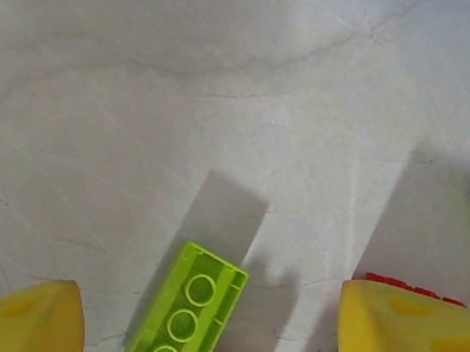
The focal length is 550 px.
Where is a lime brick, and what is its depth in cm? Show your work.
Location: (182, 326)
Opposite edges: (145, 310), (216, 344)
Apparent span = sqrt((216 - 145)^2 + (344 - 310)^2) = 79 px
Physical span ≈ 3.3 cm
Distance from the camera = focal length * physical span / apparent span = 550 * 3.3 / 79 = 23.0 cm
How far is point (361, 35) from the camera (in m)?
0.286
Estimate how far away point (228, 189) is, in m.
0.253
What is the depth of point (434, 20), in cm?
30.0
